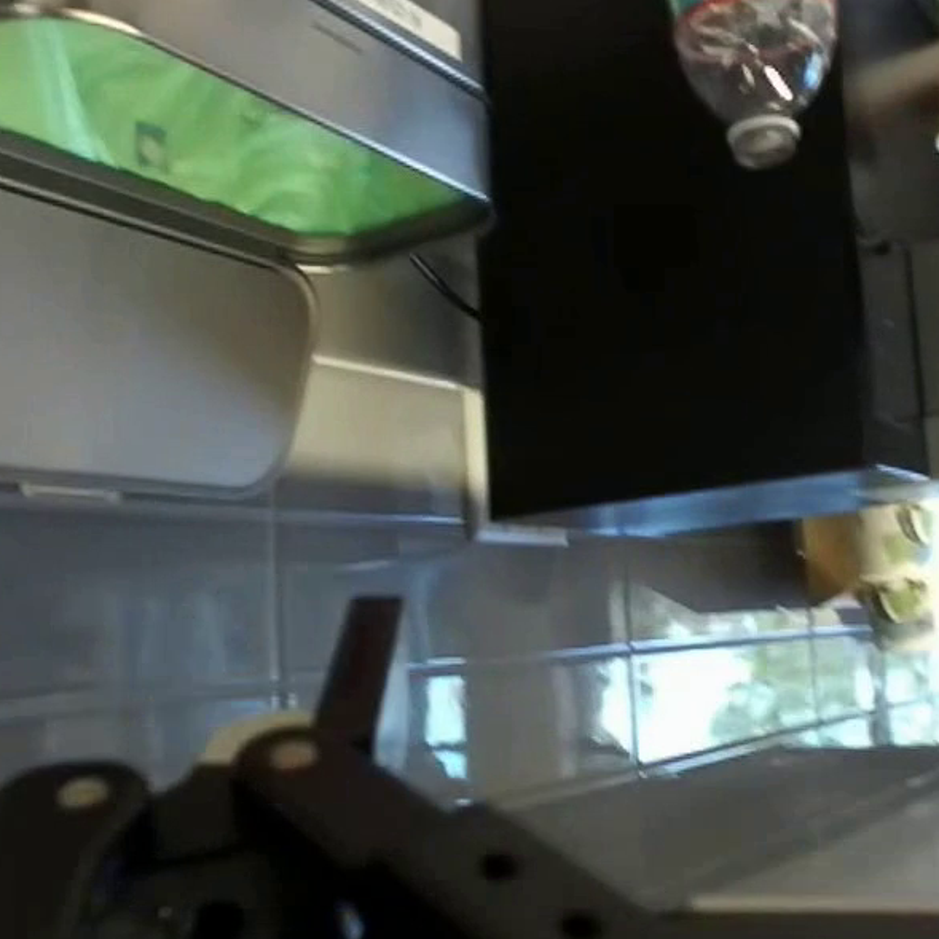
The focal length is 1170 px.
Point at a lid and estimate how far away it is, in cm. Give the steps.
Pixel: (50, 348)
Opposite edges: (20, 482), (78, 209)
Span in pixels = sqrt((78 - 20)**2 + (482 - 209)**2) = 279 px
Actual span ~ 11.0 cm
Distance from the camera = focal length * actual span / span in pixels = 1170 * 11.0 / 279 = 46.1 cm
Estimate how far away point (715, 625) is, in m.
1.198
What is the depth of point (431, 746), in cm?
83.5
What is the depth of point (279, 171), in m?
0.476
